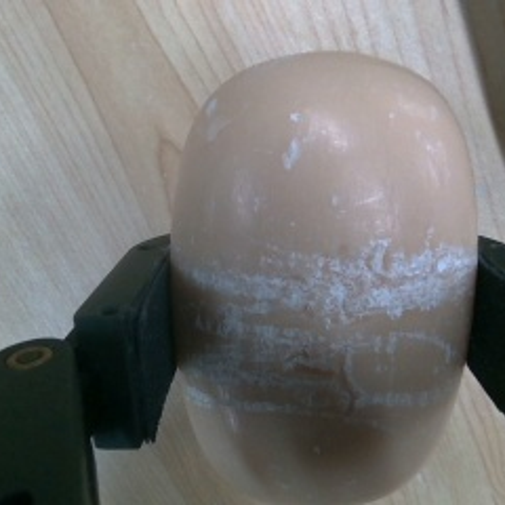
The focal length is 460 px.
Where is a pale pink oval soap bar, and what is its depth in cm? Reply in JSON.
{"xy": [325, 238], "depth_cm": 6.4}
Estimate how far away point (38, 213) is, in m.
0.122
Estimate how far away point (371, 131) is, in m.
0.064
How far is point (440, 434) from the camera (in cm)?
8.0
